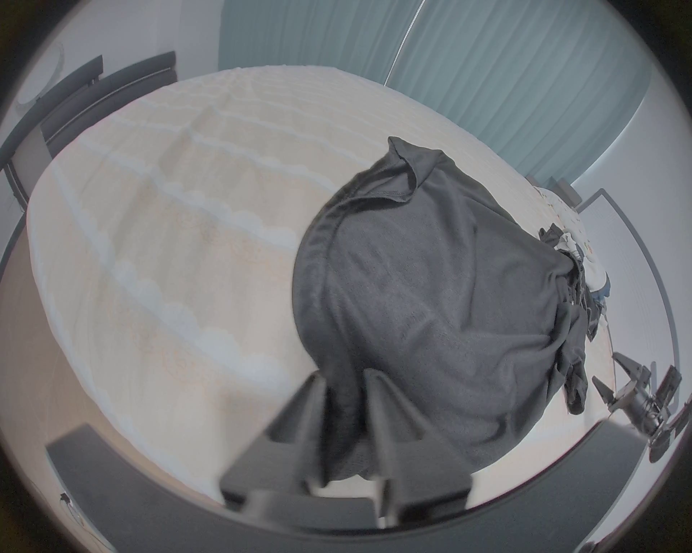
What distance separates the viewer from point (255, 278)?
0.101m

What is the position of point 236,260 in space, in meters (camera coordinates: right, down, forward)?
(-0.065, -0.009, 0.103)

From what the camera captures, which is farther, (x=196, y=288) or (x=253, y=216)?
(x=253, y=216)

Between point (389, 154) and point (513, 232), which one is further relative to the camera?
point (513, 232)

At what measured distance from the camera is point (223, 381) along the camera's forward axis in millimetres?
73

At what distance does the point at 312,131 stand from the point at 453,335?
274mm

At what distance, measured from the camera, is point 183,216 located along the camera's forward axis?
4.08 inches

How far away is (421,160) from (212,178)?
247 mm

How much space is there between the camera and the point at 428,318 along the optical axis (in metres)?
0.118

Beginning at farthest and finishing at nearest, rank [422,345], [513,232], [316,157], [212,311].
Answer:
[513,232] > [316,157] > [422,345] > [212,311]

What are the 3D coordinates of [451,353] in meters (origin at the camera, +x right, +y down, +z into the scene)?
(0.072, 0.053, 0.111)

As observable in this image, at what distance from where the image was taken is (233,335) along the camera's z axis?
0.084 m

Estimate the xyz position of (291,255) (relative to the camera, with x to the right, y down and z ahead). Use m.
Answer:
(-0.034, -0.013, 0.114)

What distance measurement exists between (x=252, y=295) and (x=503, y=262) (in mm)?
266

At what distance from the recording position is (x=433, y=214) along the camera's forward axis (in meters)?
0.176

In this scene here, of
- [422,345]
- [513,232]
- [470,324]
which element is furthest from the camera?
[513,232]

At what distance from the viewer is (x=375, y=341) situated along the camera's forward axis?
9.9 cm

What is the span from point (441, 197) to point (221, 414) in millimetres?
267

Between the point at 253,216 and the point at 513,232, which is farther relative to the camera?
the point at 513,232

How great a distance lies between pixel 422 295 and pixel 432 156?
22.9cm

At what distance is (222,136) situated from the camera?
0.516 ft

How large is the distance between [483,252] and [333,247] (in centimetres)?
17.5

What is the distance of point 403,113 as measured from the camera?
1.347ft
